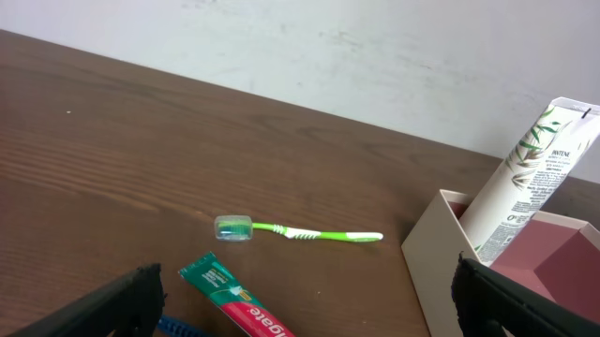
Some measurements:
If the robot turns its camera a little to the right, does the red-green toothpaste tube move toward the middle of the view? no
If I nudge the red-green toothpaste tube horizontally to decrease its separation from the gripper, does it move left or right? right
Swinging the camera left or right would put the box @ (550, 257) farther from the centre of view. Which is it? left
